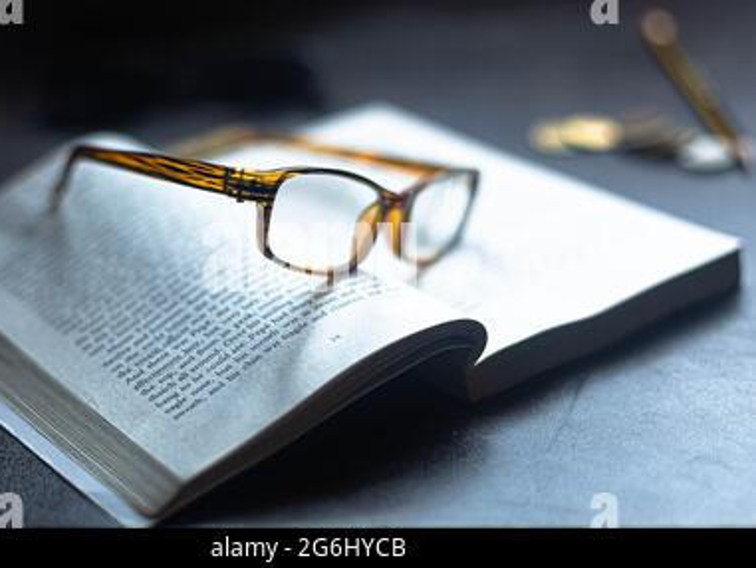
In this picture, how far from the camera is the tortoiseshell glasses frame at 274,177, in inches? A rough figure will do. 26
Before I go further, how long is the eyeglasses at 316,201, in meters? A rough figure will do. 0.14
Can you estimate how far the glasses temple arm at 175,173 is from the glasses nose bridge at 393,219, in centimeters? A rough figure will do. 8
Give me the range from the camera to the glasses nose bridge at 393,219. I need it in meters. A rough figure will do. 0.71
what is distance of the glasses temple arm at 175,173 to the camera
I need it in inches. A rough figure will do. 27
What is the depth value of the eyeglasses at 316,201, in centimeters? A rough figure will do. 74
